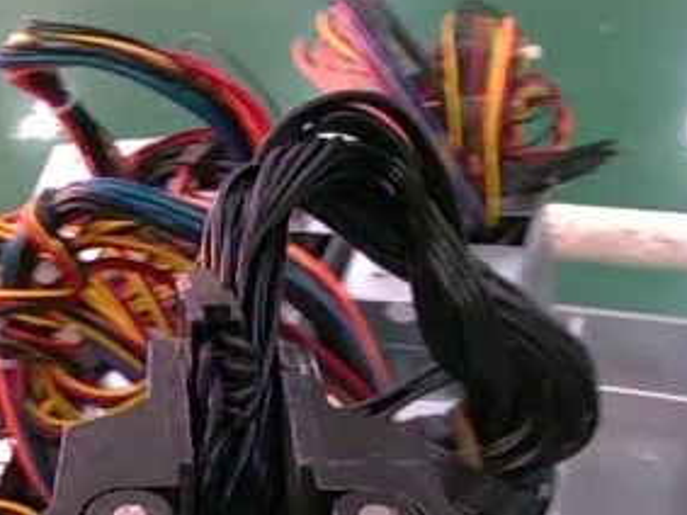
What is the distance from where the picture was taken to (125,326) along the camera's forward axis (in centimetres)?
30.7

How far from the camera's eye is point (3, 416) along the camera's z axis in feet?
1.018

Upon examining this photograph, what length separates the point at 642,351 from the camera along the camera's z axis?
0.539 m

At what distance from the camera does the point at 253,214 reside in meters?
0.158

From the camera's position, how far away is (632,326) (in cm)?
53.6

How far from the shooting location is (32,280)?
0.292 metres

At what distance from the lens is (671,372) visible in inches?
21.26

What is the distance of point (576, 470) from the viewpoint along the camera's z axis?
0.517 metres
